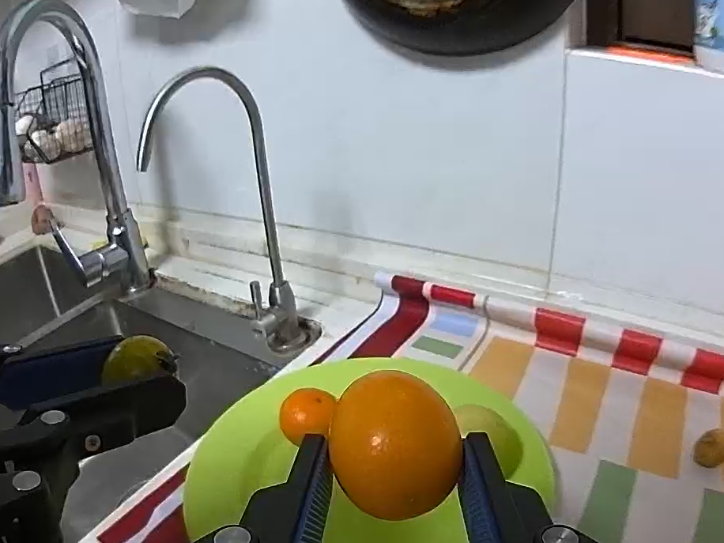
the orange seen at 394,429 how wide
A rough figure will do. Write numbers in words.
Three centimetres.
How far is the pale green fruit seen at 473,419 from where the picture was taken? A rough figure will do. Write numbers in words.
Twenty-seven centimetres.
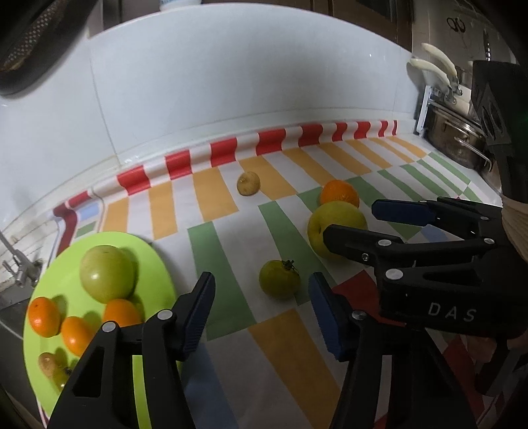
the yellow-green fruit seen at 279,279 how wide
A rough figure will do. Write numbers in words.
Three centimetres.
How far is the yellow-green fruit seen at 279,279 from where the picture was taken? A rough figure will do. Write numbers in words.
Thirteen centimetres.
